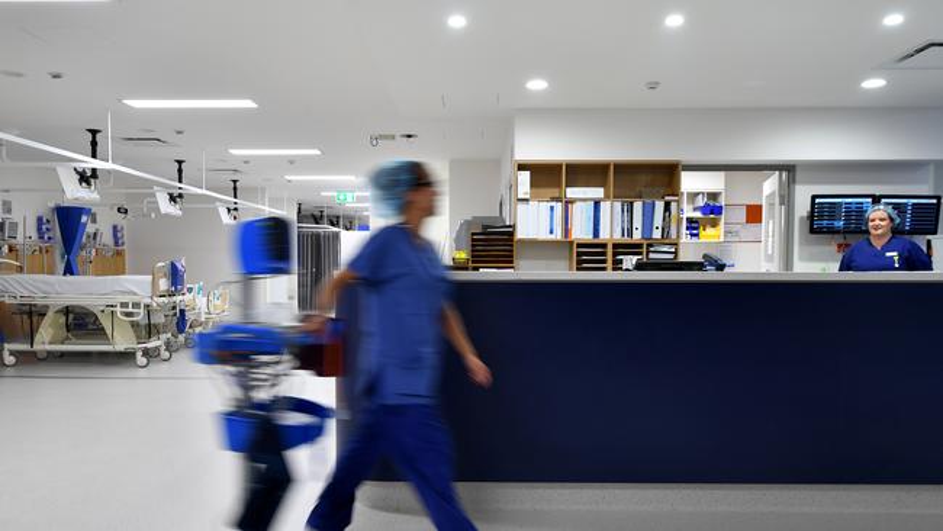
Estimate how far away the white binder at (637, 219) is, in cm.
600.0
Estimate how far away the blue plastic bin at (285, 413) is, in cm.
179.3
